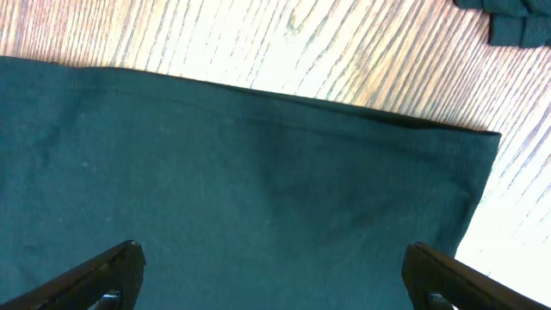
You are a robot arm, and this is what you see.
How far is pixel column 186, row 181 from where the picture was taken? around 0.219 m
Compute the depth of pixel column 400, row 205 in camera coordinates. around 0.192 m
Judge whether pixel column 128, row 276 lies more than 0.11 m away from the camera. no
